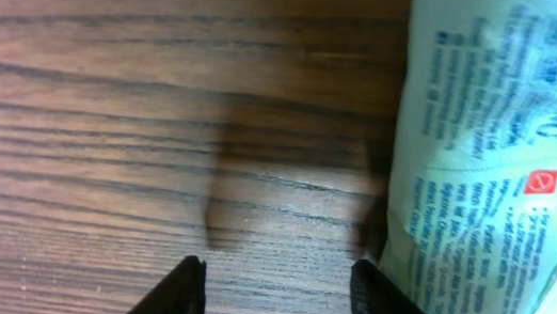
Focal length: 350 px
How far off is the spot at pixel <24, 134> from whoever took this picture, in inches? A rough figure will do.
4 inches.
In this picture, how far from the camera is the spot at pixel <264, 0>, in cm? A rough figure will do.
7 centimetres.
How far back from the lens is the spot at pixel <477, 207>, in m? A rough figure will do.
0.06 metres.
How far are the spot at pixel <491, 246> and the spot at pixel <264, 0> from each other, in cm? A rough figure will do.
7 centimetres.
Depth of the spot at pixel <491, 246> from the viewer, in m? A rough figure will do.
0.07 metres.
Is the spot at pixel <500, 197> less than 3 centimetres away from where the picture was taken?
No.
